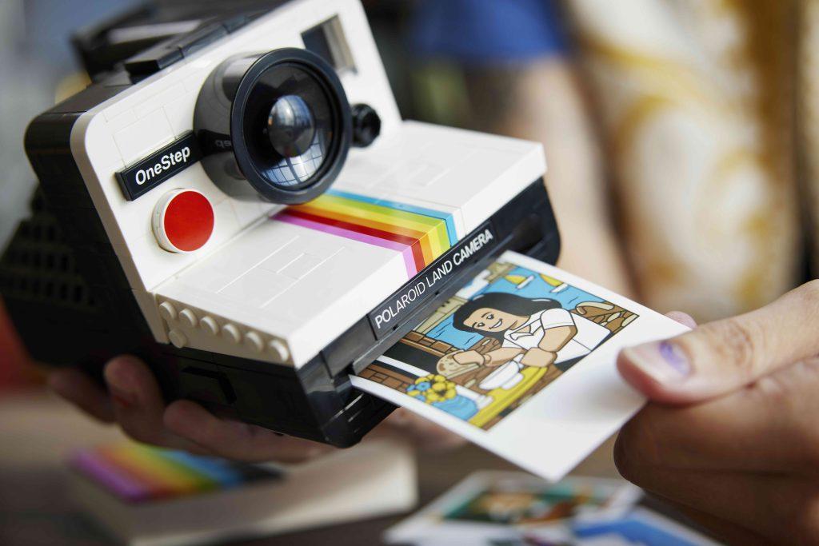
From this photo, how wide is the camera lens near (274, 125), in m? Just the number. 0.041
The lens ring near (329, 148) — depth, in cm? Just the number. 32.5
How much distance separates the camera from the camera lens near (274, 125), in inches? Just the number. 12.1
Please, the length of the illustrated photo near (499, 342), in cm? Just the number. 6.9
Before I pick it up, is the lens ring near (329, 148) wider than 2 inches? Nope.
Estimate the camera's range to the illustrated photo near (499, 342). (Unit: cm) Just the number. 30.0
